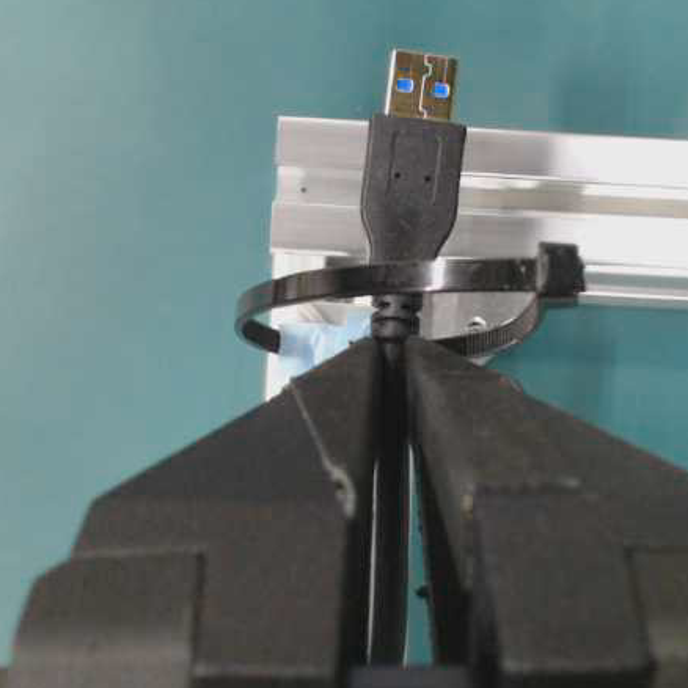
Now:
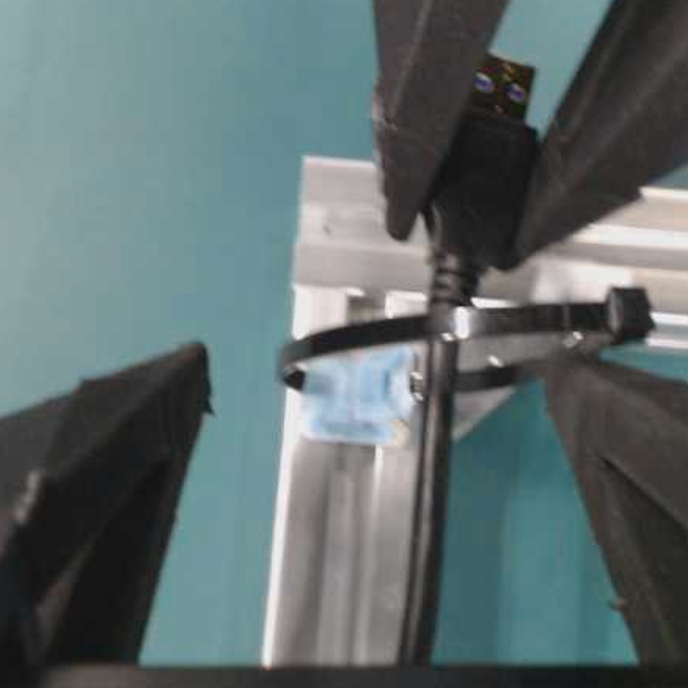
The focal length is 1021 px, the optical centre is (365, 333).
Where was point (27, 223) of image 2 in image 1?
[5, 191]
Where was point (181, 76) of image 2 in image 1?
[156, 37]
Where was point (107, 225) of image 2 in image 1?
[85, 191]
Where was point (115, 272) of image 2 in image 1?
[94, 238]
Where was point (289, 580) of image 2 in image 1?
hidden
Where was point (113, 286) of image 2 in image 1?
[93, 252]
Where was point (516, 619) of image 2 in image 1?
hidden
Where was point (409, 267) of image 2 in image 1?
hidden
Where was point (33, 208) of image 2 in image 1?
[11, 175]
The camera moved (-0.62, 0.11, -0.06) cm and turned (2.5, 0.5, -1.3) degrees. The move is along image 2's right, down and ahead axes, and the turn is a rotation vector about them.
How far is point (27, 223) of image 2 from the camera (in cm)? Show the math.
Match in image 1: (5, 191)
Lens distortion: small
With the camera's turn undone = (5, 191) rotated by (-2.5, -0.5, 1.3) degrees = (0, 228)
Parallax in x = 0 - 27 = -27 px
Pixels from centre = 0 - 365 = -365 px
Depth = (focal length * move right - pixels from centre * move ahead) / parallax = (1021 * (-0.62) - (-365) * (-0.06)) / (-27) = (-633.02 - 21.9) / (-27) = -654.92 / (-27) = 24.3 cm
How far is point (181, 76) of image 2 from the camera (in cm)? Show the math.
Match in image 1: (156, 37)
Lens distortion: small
With the camera's turn undone = (156, 37) rotated by (-2.5, -0.5, 1.3) degrees = (155, 80)
Parallax in x = 155 - 181 = -26 px
Pixels from centre = 155 - 365 = -210 px
Depth = (focal length * move right - pixels from centre * move ahead) / parallax = (1021 * (-0.62) - (-210) * (-0.06)) / (-26) = (-633.02 - 12.6) / (-26) = -645.62 / (-26) = 24.8 cm
